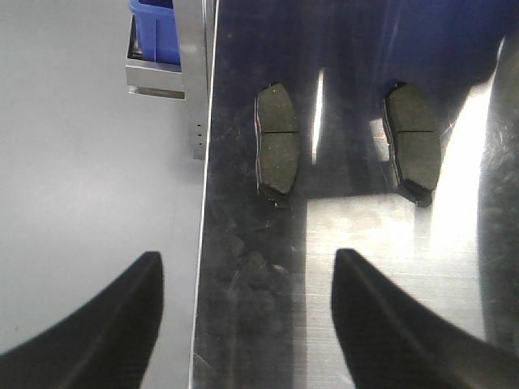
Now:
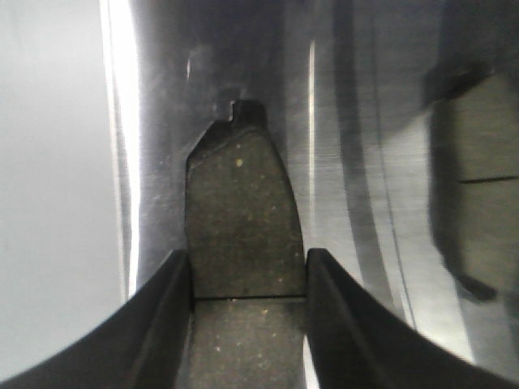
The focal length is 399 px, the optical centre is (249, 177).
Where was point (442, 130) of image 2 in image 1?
[399, 106]
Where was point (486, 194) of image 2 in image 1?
[427, 139]
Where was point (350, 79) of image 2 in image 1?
[347, 79]
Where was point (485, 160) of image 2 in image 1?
[425, 122]
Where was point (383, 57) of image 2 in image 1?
[365, 71]
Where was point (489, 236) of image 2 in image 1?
[431, 161]
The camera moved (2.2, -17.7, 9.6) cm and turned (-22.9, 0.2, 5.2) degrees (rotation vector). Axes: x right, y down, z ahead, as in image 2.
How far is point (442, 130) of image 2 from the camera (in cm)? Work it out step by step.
Match in image 1: (399, 106)
Lens distortion: small
Without the rotation = (399, 106) rotated by (22.9, -0.2, -5.2) degrees = (408, -99)
Shift in y = -99 - 130 = -229 px
Pixels from centre = -99 - 177 = -276 px
Depth = (focal length * move down - pixels from centre * move ahead) / shift = (399 * (-17.7) - (-276) * 9.6) / (-229) = (-7062.3 - (-2649.6)) / (-229) = -4412.7 / (-229) = 19.3 cm
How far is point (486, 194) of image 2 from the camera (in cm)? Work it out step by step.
Match in image 1: (427, 139)
Lens distortion: small
Without the rotation = (427, 139) rotated by (22.9, -0.2, -5.2) degrees = (438, -57)
Shift in y = -57 - 194 = -251 px
Pixels from centre = -57 - 177 = -234 px
Depth = (focal length * move down - pixels from centre * move ahead) / shift = (399 * (-17.7) - (-234) * 9.6) / (-251) = (-7062.3 - (-2246.4)) / (-251) = -4815.9 / (-251) = 19.2 cm
